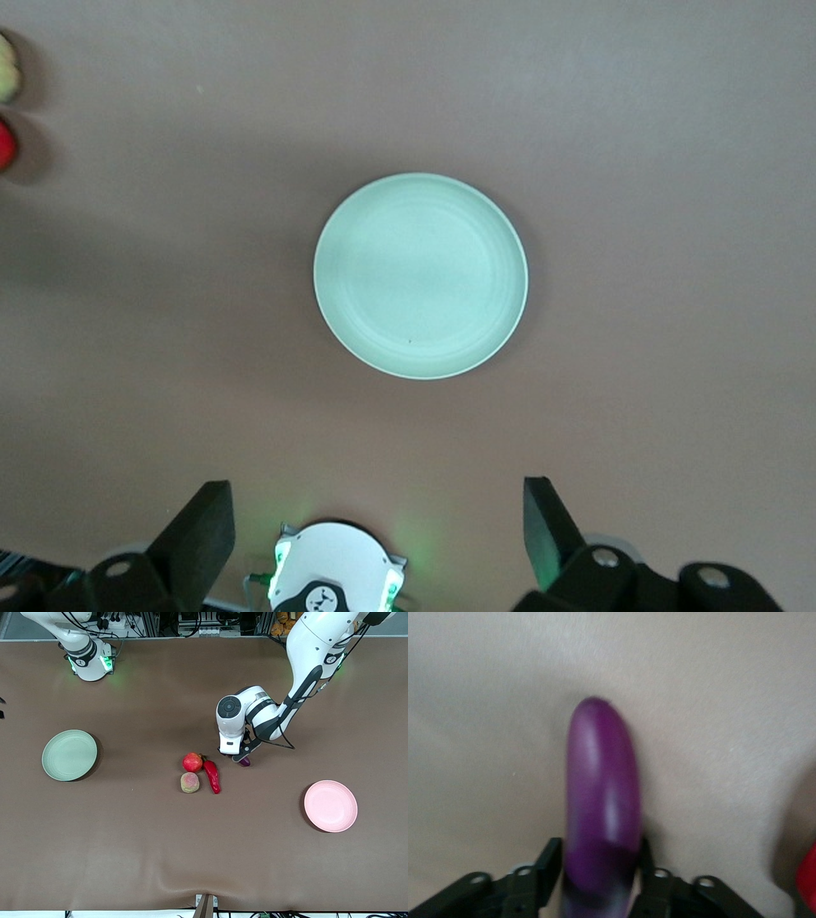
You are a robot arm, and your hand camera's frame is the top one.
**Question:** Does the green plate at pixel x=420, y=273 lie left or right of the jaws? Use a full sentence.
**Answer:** With respect to the fingers, the green plate at pixel x=420, y=273 is located on the right.

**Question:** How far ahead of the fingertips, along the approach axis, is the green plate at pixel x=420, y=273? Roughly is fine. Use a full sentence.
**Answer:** In the pointing direction, the distance still to close between the jaws and the green plate at pixel x=420, y=273 is 38 centimetres.

